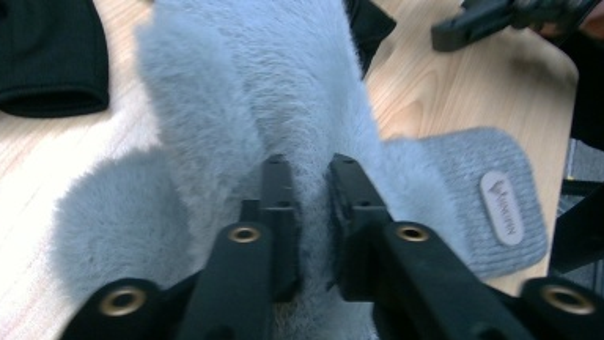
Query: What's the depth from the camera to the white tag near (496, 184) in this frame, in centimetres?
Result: 17.1 cm.
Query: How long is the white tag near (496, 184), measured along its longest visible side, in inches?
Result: 1.5 in.
